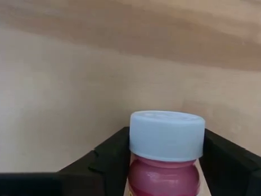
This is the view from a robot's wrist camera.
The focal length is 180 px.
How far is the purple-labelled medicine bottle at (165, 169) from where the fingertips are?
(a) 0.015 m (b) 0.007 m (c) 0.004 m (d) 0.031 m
(d)
